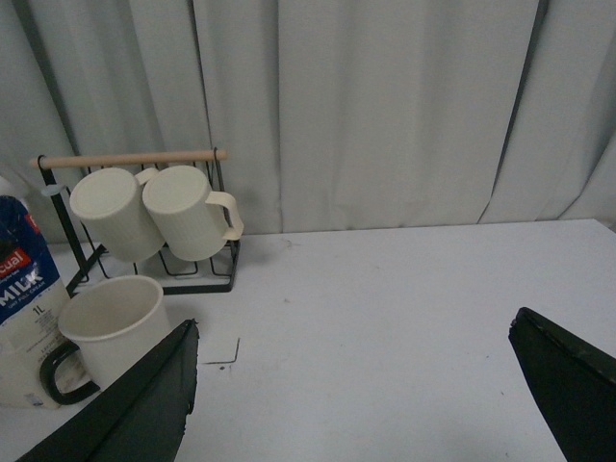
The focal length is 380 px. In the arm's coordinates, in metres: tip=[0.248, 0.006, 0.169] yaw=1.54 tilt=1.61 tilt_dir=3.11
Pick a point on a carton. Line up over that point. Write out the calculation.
Carton: pixel (27, 309)
Where the gripper would land: below the image
Offset right in the image ≈ -0.258 m
Offset up in the image ≈ 0.184 m
Image right, in the arm's axes = (cos(yaw), sin(yaw)) = (cos(1.54), sin(1.54)) = (0.031, 1.000)
Image up, in the arm's axes = (-sin(yaw), cos(yaw)) = (-1.000, 0.031)
Move = offset right × image right + offset up × image up = -0.258 × (0.031, 1.000) + 0.184 × (-1.000, 0.031) = (-0.192, -0.252) m
Target = tip + move = (0.248, 0.006) + (-0.192, -0.252) = (0.056, -0.246) m
Length of the move = √((-0.192)² + (-0.252)²) = 0.317 m
Already lined up (within 0.02 m)? 0.317 ≥ 0.02, so no
